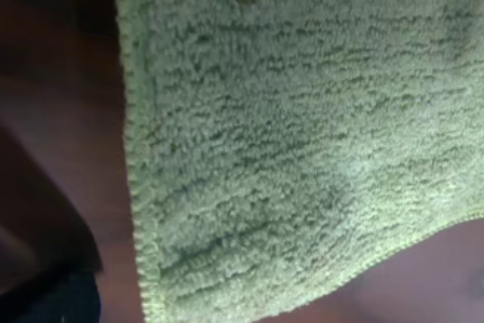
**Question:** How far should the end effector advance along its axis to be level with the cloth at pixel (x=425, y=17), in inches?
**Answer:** approx. 1.7 in

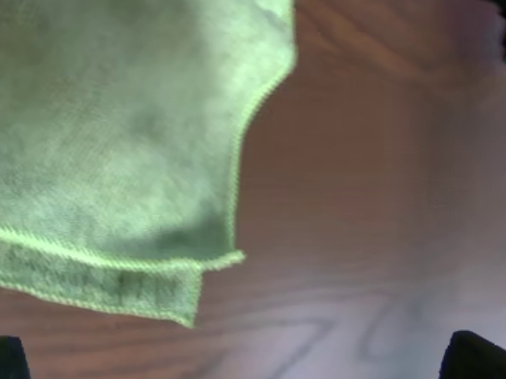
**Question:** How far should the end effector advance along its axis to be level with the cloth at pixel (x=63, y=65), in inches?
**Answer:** approx. 3.3 in

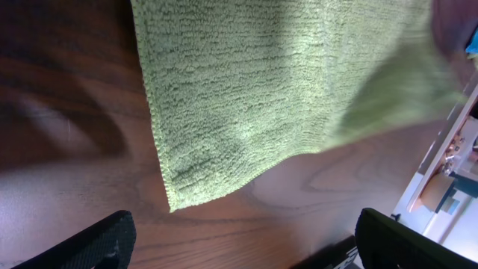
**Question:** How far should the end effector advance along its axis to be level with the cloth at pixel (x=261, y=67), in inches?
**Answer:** approx. 3.0 in

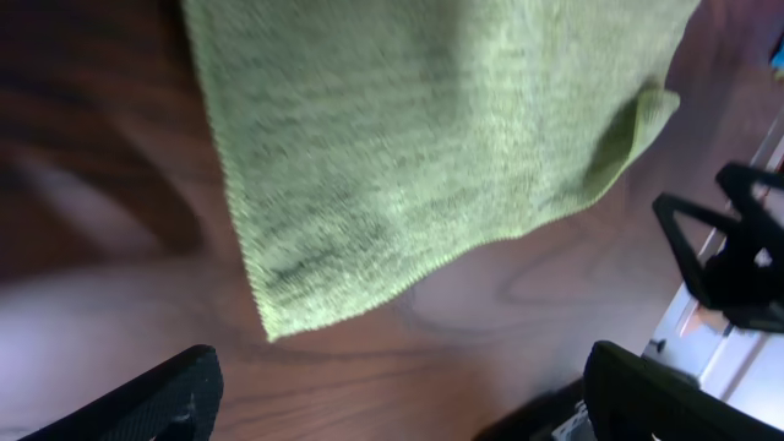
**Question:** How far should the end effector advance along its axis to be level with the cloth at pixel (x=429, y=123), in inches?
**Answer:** approx. 3.0 in

